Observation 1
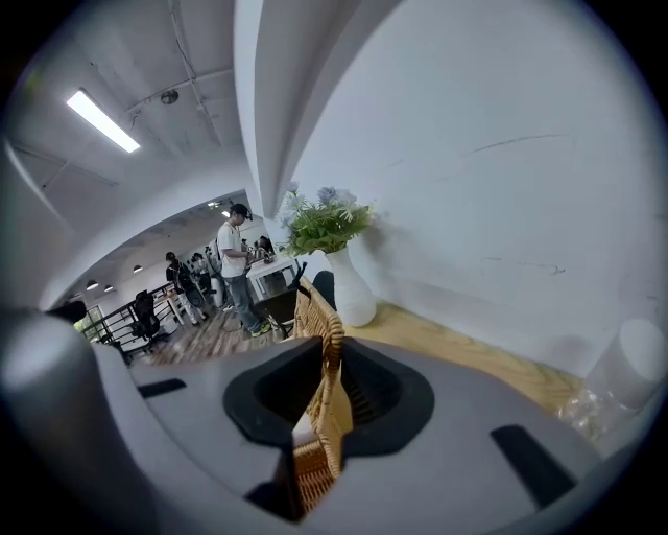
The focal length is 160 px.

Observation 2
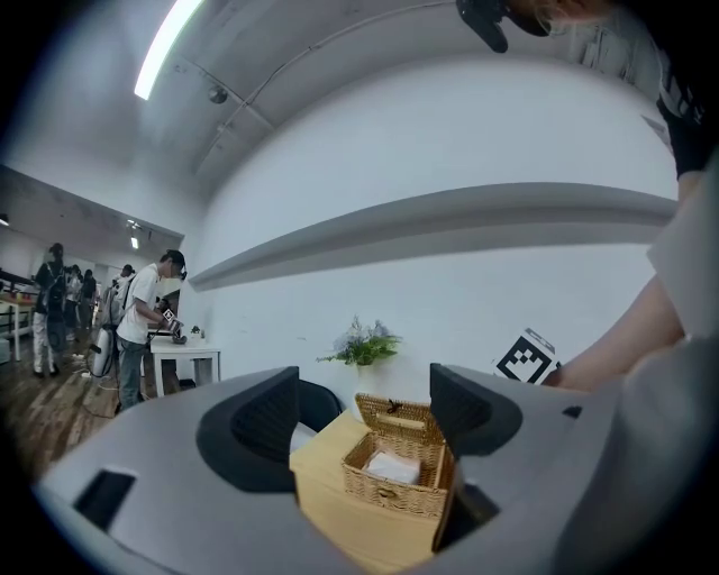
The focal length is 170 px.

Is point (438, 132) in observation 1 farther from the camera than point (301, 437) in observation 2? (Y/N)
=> N
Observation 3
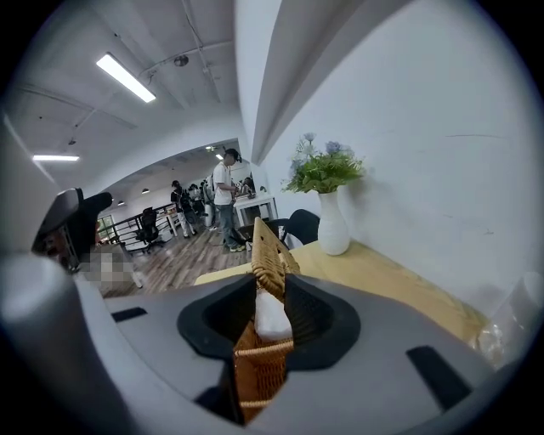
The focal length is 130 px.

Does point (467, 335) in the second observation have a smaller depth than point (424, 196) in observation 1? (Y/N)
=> N
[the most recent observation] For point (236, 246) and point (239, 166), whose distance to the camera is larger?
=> point (239, 166)
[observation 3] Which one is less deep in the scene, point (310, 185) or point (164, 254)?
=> point (310, 185)
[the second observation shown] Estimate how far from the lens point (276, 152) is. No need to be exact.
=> 112 centimeters
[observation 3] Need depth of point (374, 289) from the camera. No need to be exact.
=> 22 centimeters
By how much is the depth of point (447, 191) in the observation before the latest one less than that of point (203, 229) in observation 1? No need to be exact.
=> 334 centimeters
